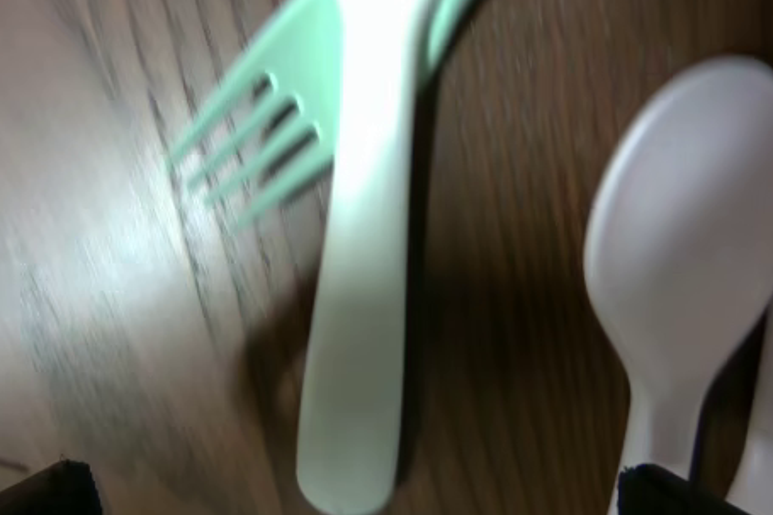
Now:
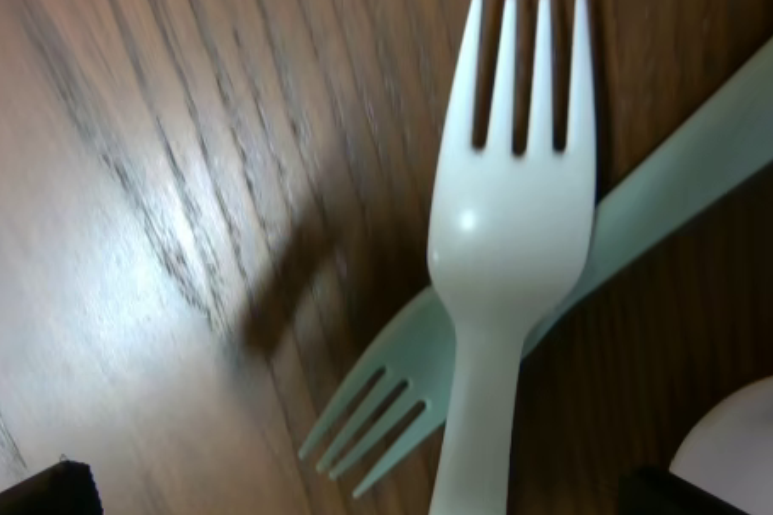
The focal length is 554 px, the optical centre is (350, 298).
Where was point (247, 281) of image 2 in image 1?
out of view
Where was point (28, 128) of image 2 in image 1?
out of view
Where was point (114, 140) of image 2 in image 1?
out of view
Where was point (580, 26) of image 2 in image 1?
out of view
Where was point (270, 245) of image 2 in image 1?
out of view
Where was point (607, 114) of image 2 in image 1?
out of view
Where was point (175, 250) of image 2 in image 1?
out of view
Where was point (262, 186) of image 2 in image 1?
out of view
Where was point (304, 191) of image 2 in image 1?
out of view
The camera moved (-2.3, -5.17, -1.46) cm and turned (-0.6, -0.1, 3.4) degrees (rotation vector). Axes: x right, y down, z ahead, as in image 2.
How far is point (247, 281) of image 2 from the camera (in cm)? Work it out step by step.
Same point in image 1: out of view, so can't triangulate
Depth by eye ≈ 11.5 cm
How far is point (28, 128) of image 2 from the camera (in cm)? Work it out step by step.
Same point in image 1: out of view, so can't triangulate
Depth by eye ≈ 10.9 cm
